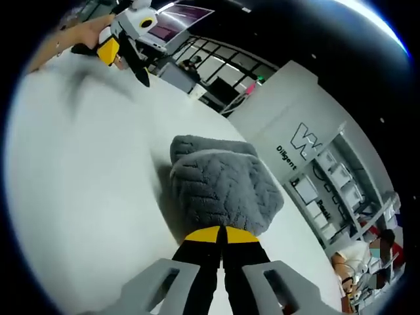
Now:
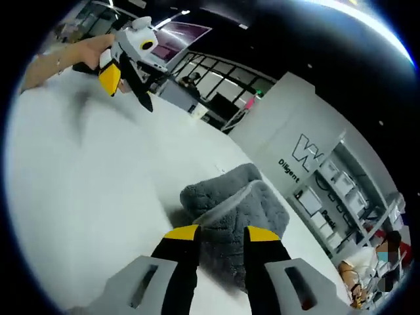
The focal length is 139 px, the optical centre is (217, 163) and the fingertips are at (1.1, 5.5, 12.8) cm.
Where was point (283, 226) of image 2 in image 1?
[275, 206]
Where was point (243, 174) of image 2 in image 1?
[237, 147]
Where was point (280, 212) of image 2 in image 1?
[272, 191]
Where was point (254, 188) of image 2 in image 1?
[246, 159]
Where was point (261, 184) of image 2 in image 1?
[254, 159]
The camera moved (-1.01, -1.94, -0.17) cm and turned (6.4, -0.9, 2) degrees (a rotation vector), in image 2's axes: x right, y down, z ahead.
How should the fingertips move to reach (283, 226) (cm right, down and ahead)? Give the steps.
Same point in image 1: (275, 206)
Lens distortion: too large to triangulate
Depth ≈ 20.0 cm
Right of the camera ≈ 11.3 cm
Down from the camera ≈ 10.7 cm
From the fingertips = (right, down, depth) − fingertips = (11.3, 10.7, 20.0) − (1.1, 5.5, 12.8) = (10.2, 5.2, 7.2) cm
Is that point where the fingertips would close? no
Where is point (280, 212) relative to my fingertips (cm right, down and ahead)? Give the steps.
Same point in image 1: (272, 191)
Lens distortion: too large to triangulate
Depth ≈ 20.8 cm
Right of the camera ≈ 10.7 cm
Down from the camera ≈ 8.3 cm
From the fingertips = (right, down, depth) − fingertips = (10.7, 8.3, 20.8) − (1.1, 5.5, 12.8) = (9.6, 2.8, 8.0) cm
Is that point where the fingertips would close? no
